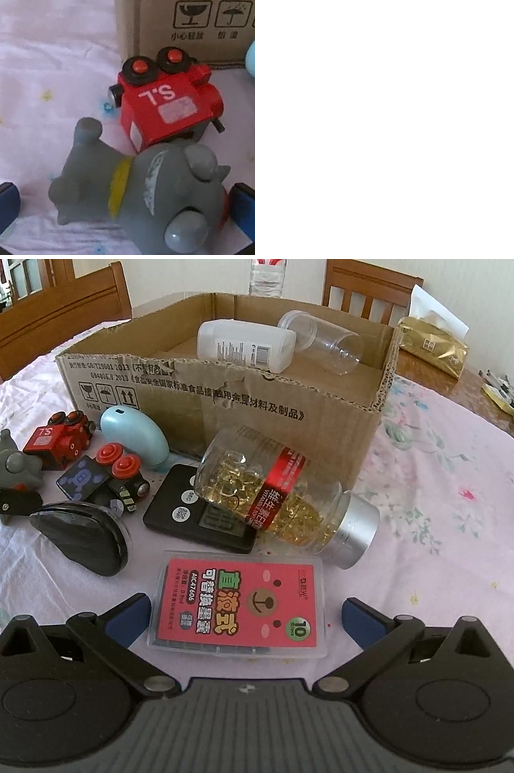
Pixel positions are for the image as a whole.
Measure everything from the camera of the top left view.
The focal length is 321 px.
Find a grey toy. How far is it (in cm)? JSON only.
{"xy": [141, 195], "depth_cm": 11.6}
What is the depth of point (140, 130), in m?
0.145
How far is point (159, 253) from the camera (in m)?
0.113
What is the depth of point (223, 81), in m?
0.193
